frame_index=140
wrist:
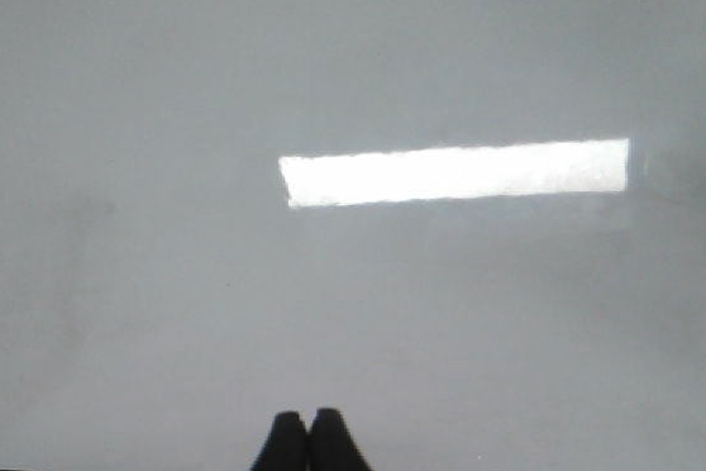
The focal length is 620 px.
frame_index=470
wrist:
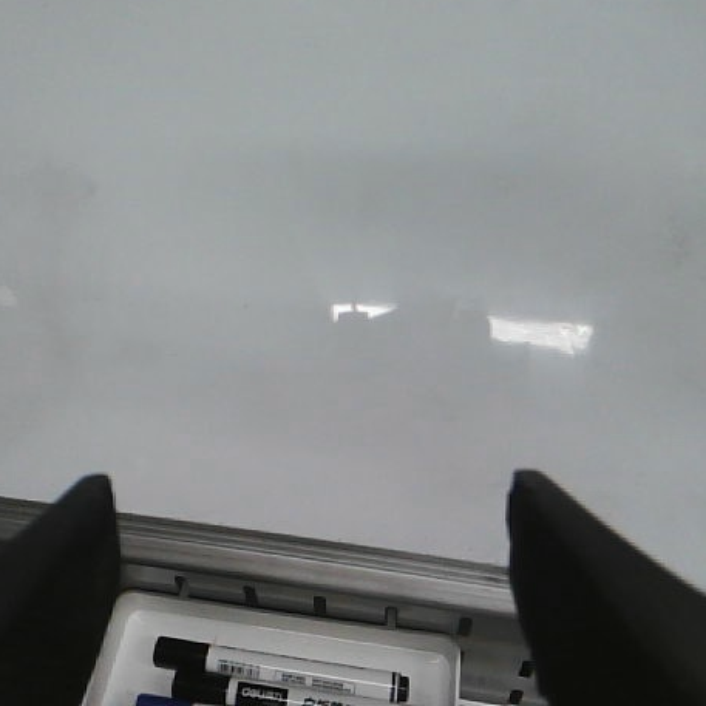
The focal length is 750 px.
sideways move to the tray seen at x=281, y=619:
left by 0.02 m
